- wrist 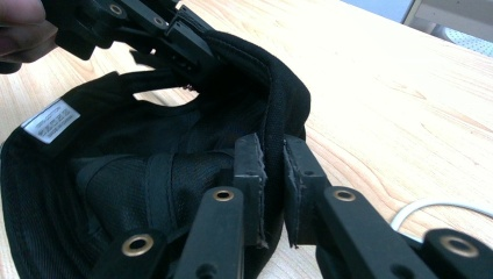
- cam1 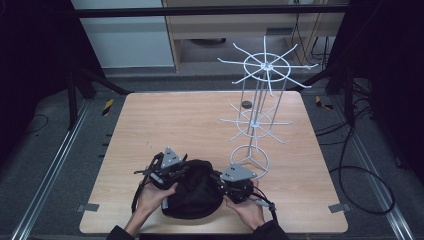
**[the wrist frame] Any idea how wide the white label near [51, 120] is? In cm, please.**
Around 1.8 cm

